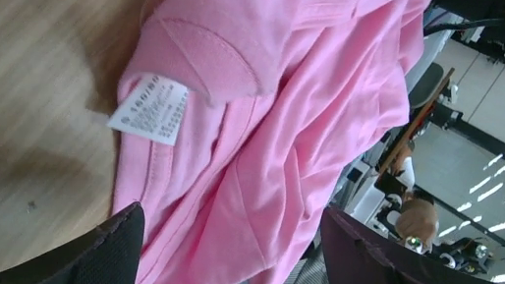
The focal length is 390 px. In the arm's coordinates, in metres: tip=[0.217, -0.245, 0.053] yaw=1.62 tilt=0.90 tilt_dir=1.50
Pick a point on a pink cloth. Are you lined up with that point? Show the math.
Pink cloth: pixel (287, 25)
Where the gripper would land if lowered straight down: (162, 159)
Gap right in the picture ≈ 0.057 m
Gap up in the picture ≈ 0.042 m
Picture right, in the arm's axes = (cos(yaw), sin(yaw)) = (cos(1.62), sin(1.62)) = (-0.049, 0.999)
Picture up, in the arm's axes = (-sin(yaw), cos(yaw)) = (-0.999, -0.049)
Move = gap right · picture right + gap up · picture up = 0.057 · (-0.049, 0.999) + 0.042 · (-0.999, -0.049) = (-0.045, 0.055) m
Target = tip + move = (0.217, -0.245) + (-0.045, 0.055) = (0.172, -0.190) m
Length of the move = √((-0.045)² + 0.055²) = 0.071 m
Lined up (within 0.02 m)? 0.071 ≥ 0.02, so no
